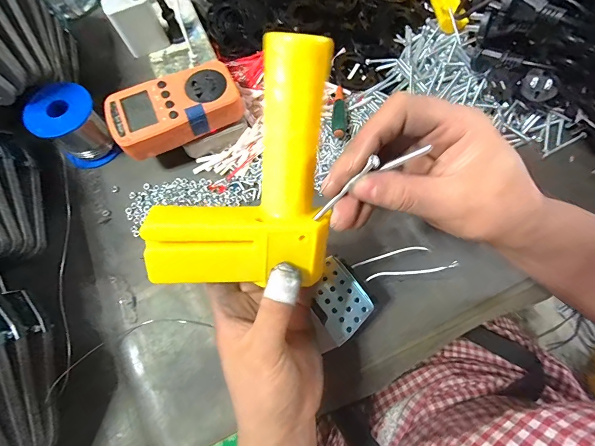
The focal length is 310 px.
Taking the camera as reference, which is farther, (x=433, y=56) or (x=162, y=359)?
(x=433, y=56)

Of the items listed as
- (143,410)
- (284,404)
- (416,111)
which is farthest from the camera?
(143,410)

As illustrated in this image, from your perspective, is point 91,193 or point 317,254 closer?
point 317,254

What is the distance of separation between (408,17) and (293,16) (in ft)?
0.481

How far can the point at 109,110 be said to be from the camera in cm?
31.8

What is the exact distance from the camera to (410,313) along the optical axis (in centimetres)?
30.9

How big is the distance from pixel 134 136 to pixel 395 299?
30.1 cm

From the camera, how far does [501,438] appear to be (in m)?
0.201

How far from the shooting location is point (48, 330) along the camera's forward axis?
294 millimetres

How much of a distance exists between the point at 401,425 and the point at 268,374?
227 millimetres

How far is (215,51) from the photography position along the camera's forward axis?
39.6cm

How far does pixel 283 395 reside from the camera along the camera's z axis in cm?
18.2

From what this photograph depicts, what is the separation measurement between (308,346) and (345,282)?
0.266 feet

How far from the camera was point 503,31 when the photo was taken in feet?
1.004

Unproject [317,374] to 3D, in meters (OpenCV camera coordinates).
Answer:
(0.013, 0.102, 0.211)

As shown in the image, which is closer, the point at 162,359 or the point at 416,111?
the point at 416,111

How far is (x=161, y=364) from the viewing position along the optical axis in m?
0.290

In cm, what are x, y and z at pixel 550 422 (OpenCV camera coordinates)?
(15.6, 12.3, 19.4)

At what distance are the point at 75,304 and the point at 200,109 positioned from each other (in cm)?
23.4

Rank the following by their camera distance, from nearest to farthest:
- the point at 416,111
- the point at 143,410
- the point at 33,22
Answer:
the point at 416,111 < the point at 143,410 < the point at 33,22

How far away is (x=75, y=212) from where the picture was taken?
13.89 inches

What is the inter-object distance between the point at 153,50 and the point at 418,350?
459mm

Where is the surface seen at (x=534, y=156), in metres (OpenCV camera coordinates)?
(0.277, -0.077, 0.367)
